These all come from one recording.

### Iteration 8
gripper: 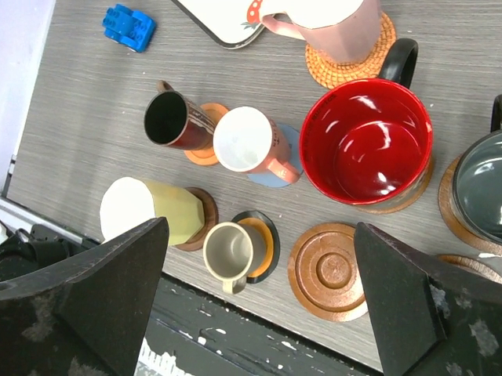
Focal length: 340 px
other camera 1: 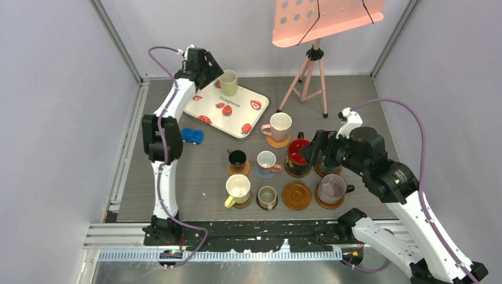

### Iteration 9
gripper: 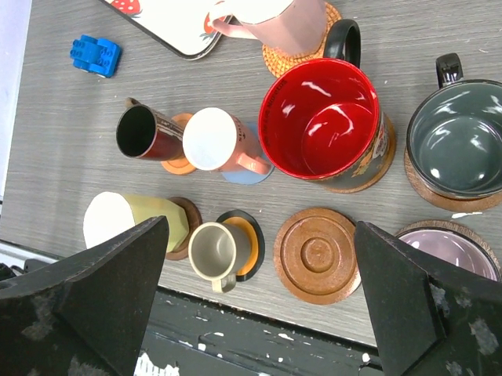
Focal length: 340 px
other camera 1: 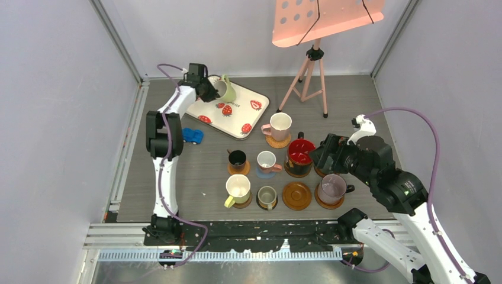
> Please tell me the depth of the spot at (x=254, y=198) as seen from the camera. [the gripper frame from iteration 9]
Estimated at 17.3 in.
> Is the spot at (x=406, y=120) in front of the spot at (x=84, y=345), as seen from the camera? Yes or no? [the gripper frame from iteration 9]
No
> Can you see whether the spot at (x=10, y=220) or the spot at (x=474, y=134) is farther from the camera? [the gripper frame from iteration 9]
It's the spot at (x=10, y=220).
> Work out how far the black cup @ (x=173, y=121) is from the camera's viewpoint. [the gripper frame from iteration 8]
I'd say 17.4 in.
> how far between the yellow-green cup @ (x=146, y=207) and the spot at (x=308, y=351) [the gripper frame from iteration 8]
That's roughly 9.8 in.
